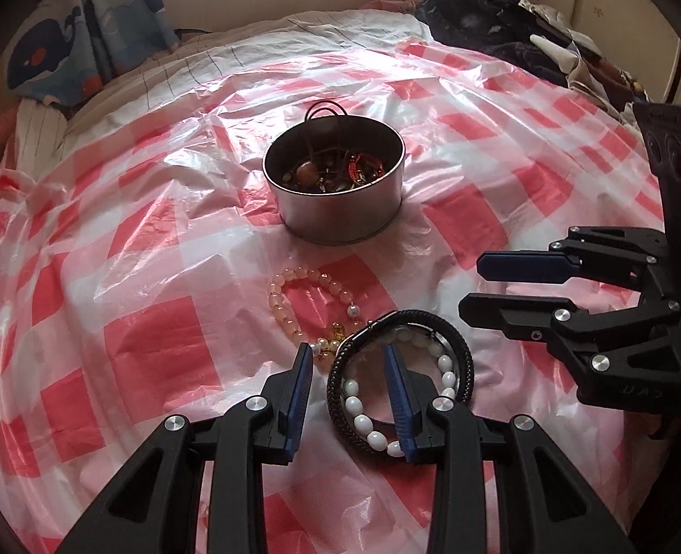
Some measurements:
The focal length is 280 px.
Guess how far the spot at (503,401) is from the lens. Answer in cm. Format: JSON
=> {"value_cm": 12.4}
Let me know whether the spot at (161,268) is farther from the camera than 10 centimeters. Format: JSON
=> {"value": true}
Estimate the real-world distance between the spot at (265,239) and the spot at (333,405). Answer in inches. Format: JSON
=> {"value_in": 4.7}
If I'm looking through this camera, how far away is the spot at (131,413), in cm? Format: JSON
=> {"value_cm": 9.7}
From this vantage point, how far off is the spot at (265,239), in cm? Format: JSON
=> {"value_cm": 18.7}
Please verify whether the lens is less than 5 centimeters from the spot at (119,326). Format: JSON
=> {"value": false}
